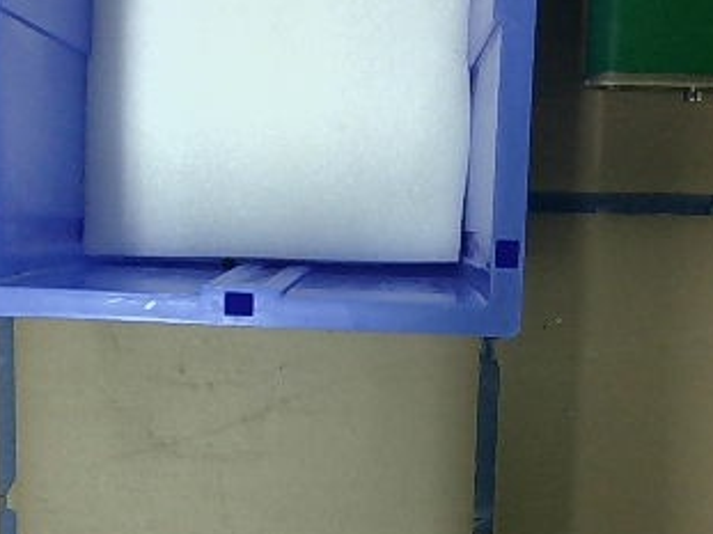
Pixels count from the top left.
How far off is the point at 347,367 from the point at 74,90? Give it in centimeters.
20.4
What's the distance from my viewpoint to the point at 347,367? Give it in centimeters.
58.9
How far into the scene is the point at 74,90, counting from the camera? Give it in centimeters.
52.8
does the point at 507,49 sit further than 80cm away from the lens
No
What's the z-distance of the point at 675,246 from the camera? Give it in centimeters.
57.5
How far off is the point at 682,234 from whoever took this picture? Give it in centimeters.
57.4
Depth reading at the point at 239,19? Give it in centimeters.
54.0
